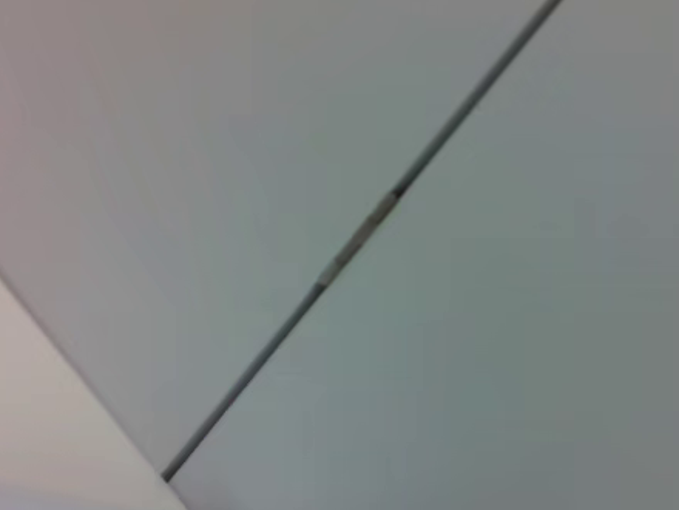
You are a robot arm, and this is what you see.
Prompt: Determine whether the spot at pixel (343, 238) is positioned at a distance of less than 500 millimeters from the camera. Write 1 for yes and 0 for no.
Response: 1

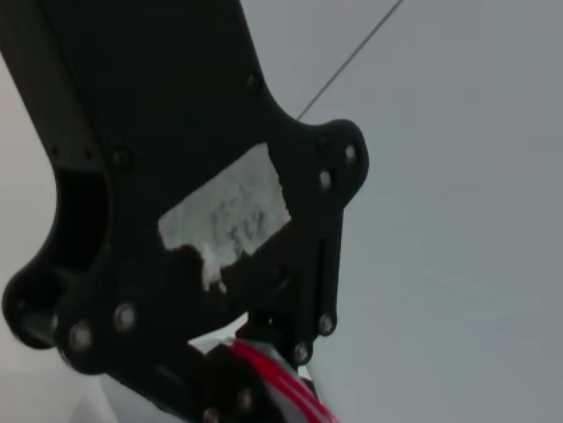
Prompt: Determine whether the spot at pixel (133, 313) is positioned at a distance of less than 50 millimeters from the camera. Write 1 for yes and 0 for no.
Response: 0

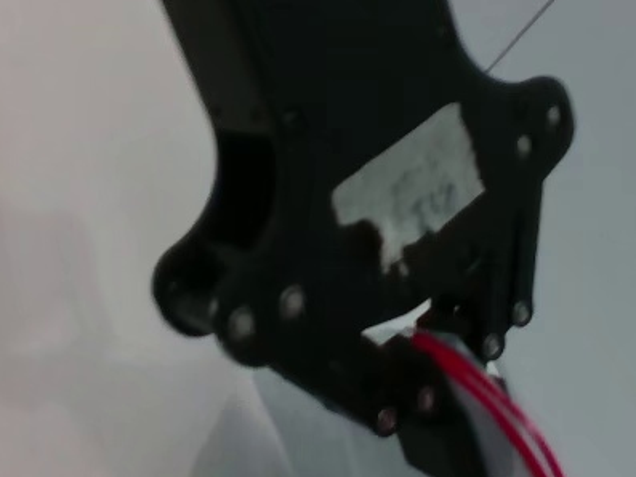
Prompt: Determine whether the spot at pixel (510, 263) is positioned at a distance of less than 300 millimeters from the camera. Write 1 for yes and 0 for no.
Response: 1

